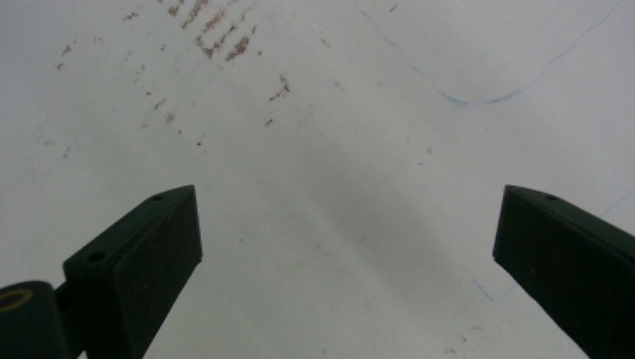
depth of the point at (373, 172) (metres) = 0.17
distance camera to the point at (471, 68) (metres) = 0.17
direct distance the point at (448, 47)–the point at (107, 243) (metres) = 0.17
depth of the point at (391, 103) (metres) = 0.17
